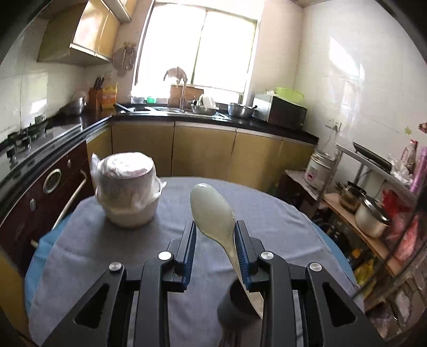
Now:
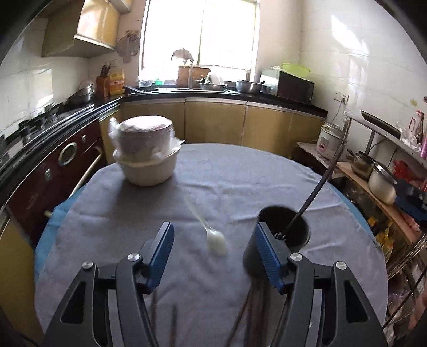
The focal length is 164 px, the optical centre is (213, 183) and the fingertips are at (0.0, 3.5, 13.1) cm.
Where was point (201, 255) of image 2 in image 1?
[179, 304]
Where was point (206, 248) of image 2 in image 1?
[183, 298]
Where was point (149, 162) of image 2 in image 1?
[129, 209]
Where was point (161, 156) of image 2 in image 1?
[140, 206]
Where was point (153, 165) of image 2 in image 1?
[132, 213]
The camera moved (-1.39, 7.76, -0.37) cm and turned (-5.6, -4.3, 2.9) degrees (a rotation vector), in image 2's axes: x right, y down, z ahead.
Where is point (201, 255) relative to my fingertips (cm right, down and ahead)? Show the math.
Match in image 1: (179, 304)
Lens distortion: too large to triangulate
Depth ≈ 26.4 cm
Right of the camera ≈ -2.0 cm
Down from the camera ≈ 12.5 cm
Offset = (right, down, depth) − fingertips = (-2.0, 12.5, 26.4) − (0.0, 3.5, 13.1) = (-2.0, 9.0, 13.3) cm
Between the fingers? no
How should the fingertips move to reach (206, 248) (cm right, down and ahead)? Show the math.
Match in image 1: (183, 298)
Lens distortion: too large to triangulate
Depth ≈ 27.7 cm
Right of the camera ≈ -1.2 cm
Down from the camera ≈ 11.6 cm
Offset = (right, down, depth) − fingertips = (-1.2, 11.6, 27.7) − (0.0, 3.5, 13.1) = (-1.2, 8.1, 14.6) cm
Between the fingers? no
